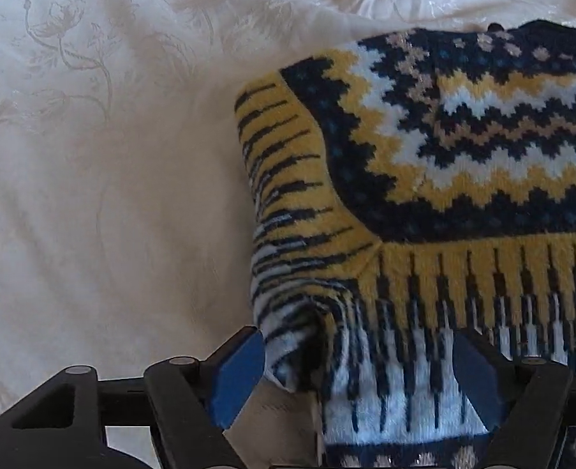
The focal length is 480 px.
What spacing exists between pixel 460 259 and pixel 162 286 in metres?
0.14

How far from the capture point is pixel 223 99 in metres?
0.27

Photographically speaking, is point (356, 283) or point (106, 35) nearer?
point (356, 283)

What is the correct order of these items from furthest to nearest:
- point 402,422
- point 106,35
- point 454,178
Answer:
point 106,35 > point 454,178 > point 402,422

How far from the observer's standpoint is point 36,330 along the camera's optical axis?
0.696 ft

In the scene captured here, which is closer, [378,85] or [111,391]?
[111,391]

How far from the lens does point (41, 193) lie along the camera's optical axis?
0.25 meters

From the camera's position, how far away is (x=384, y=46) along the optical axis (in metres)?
0.24

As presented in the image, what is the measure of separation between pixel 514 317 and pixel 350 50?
0.16 m

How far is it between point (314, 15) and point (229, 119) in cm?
9.3

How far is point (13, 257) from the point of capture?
22.9 cm

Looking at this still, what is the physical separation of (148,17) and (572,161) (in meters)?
0.29

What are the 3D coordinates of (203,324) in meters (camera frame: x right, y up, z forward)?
(-0.040, -0.041, 0.215)

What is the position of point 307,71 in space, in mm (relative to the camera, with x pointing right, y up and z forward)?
(9, 84, 236)

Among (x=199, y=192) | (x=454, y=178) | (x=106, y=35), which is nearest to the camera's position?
(x=454, y=178)

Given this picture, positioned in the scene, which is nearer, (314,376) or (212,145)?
(314,376)

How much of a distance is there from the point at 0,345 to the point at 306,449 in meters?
0.16

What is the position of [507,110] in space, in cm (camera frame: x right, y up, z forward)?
(11.2, 6.5, 22.2)

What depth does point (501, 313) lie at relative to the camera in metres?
0.19

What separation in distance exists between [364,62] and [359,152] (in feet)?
0.18

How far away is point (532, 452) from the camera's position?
61 millimetres

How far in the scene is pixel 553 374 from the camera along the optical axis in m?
0.09

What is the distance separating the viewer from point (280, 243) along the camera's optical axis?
20.6cm
